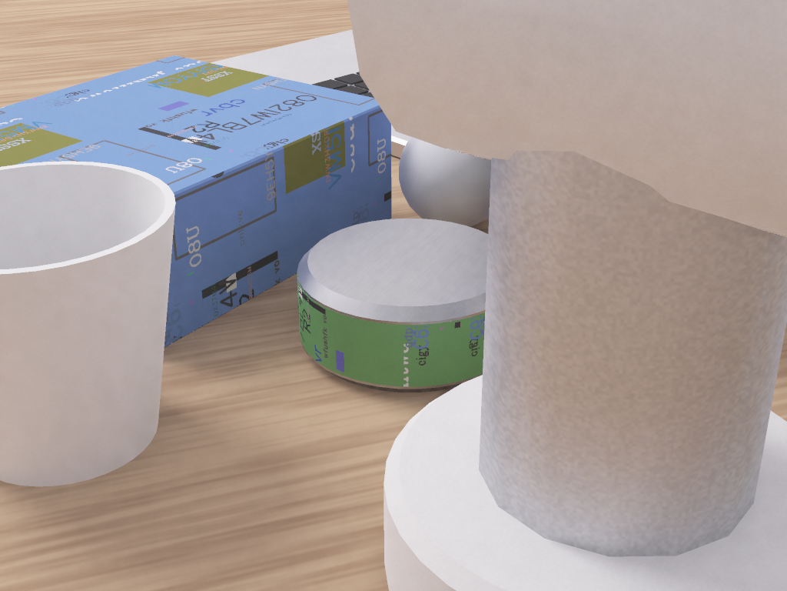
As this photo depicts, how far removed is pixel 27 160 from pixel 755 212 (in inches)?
12.43

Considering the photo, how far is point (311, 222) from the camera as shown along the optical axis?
1.588ft

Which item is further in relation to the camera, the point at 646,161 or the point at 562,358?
the point at 562,358

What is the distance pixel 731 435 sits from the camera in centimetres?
25.9

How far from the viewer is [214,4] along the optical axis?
0.955 m

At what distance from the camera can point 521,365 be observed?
0.261m

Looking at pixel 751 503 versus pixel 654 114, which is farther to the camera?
pixel 751 503

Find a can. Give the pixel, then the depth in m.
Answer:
(396,304), 0.385 m

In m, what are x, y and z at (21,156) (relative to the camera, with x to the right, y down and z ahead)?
(-0.149, -0.056, 0.445)

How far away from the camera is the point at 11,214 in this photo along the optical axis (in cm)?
37.8

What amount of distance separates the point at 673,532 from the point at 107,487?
17.9 centimetres

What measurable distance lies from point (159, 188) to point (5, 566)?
0.408ft

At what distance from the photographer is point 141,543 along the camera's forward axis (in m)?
0.326

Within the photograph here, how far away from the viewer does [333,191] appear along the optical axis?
491 millimetres

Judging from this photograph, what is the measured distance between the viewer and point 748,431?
26.2 cm

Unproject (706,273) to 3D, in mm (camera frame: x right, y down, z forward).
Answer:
(66, -5, 233)

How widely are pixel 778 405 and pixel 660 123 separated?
0.712ft

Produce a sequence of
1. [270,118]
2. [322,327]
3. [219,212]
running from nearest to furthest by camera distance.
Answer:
[322,327] → [219,212] → [270,118]
